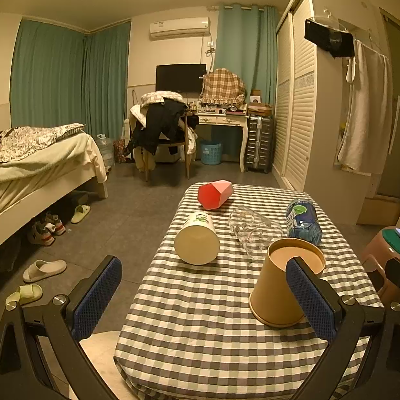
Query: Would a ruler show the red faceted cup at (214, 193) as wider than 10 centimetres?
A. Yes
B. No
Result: B.
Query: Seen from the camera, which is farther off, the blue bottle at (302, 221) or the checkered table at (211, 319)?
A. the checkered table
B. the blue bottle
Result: B.
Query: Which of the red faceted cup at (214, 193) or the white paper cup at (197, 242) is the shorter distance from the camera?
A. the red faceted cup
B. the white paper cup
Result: B.
